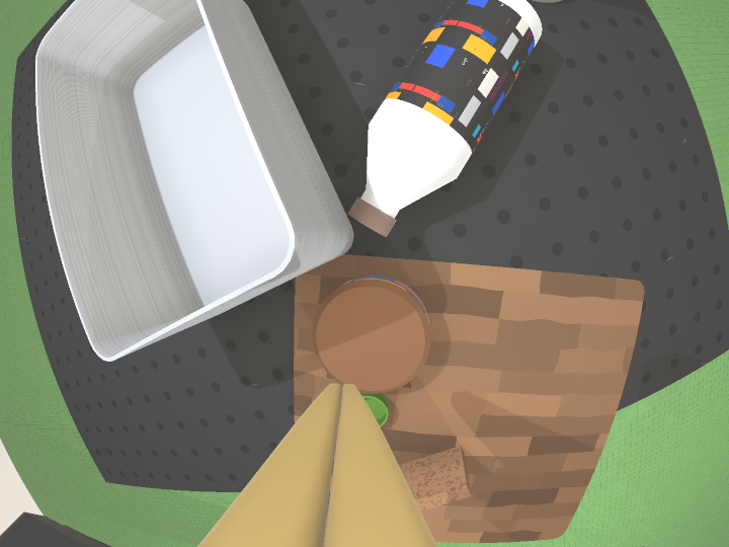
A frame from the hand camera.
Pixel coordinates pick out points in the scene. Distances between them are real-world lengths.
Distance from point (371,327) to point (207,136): 218 mm
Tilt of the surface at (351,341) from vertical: 90 degrees
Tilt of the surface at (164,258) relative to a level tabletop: 90 degrees
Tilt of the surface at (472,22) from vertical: 77 degrees
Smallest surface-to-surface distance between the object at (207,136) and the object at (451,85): 7 mm
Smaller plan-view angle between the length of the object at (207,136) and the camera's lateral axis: 65 degrees
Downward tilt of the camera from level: 79 degrees
